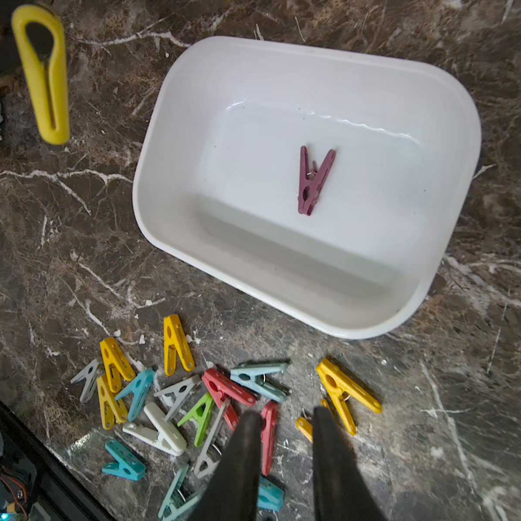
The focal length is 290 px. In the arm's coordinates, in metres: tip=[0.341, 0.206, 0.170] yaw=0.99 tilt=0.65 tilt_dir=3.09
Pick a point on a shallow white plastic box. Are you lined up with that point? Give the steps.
Shallow white plastic box: at (342, 266)
Spot straight below the gripper: (286, 425)
Offset right in the image ≈ -0.009 m (as if seen from straight overhead; perspective puts the point's pixel right of the landing spot)
Offset up in the image ≈ 0.057 m
Image right, in the arm's axes = (cos(yaw), sin(yaw)) = (cos(0.99), sin(0.99)) = (0.549, 0.836)
Image up, in the arm's axes = (-sin(yaw), cos(yaw)) = (-0.836, 0.549)
Move = offset right · image right + offset up · image up = -0.009 · (0.549, 0.836) + 0.057 · (-0.836, 0.549) = (-0.053, 0.024) m
Target = tip + move = (0.341, 0.206) + (-0.053, 0.024) = (0.288, 0.230) m
Distance to move = √((-0.053)² + 0.024²) = 0.058 m
Lined up (within 0.02 m)? 0.058 ≥ 0.02, so no
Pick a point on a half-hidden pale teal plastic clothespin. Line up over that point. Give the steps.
Half-hidden pale teal plastic clothespin: at (131, 469)
Spot straight below the gripper: (286, 425)
Offset right in the image ≈ -0.233 m
Offset up in the image ≈ -0.139 m
Image right, in the arm's axes = (cos(yaw), sin(yaw)) = (cos(0.99), sin(0.99)) = (0.549, 0.836)
Image up, in the arm's axes = (-sin(yaw), cos(yaw)) = (-0.836, 0.549)
Move = offset right · image right + offset up · image up = -0.233 · (0.549, 0.836) + (-0.139) · (-0.836, 0.549) = (-0.012, -0.271) m
Target = tip + move = (0.341, 0.206) + (-0.012, -0.271) = (0.329, -0.065) m
Distance to move = √((-0.012)² + (-0.271)²) = 0.271 m
Lined up already (within 0.02 m)? 0.271 ≥ 0.02, so no
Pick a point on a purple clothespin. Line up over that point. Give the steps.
Purple clothespin: at (313, 176)
Spot straight below the gripper: (286, 425)
Offset right in the image ≈ -0.033 m (as if seen from straight overhead; perspective puts the point's pixel right of the landing spot)
Offset up in the image ≈ 0.132 m
Image right, in the arm's axes = (cos(yaw), sin(yaw)) = (cos(0.99), sin(0.99)) = (0.549, 0.836)
Image up, in the arm's axes = (-sin(yaw), cos(yaw)) = (-0.836, 0.549)
Move = offset right · image right + offset up · image up = -0.033 · (0.549, 0.836) + 0.132 · (-0.836, 0.549) = (-0.128, 0.045) m
Target = tip + move = (0.341, 0.206) + (-0.128, 0.045) = (0.213, 0.251) m
Distance to move = √((-0.128)² + 0.045²) = 0.136 m
Lined up already (within 0.02 m)? 0.136 ≥ 0.02, so no
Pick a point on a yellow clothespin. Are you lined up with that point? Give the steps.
Yellow clothespin: at (339, 384)
Spot straight below the gripper: (286, 425)
Offset right in the image ≈ -0.011 m (as if seen from straight overhead; perspective puts the point's pixel right of the landing spot)
Offset up in the image ≈ -0.030 m (as if seen from straight overhead; perspective puts the point's pixel above the landing spot)
Image right, in the arm's axes = (cos(yaw), sin(yaw)) = (cos(0.99), sin(0.99)) = (0.549, 0.836)
Image up, in the arm's axes = (-sin(yaw), cos(yaw)) = (-0.836, 0.549)
Move = offset right · image right + offset up · image up = -0.011 · (0.549, 0.836) + (-0.030) · (-0.836, 0.549) = (0.019, -0.026) m
Target = tip + move = (0.341, 0.206) + (0.019, -0.026) = (0.360, 0.180) m
Distance to move = √(0.019² + (-0.026)²) = 0.032 m
Lined up (within 0.02 m)? 0.032 ≥ 0.02, so no
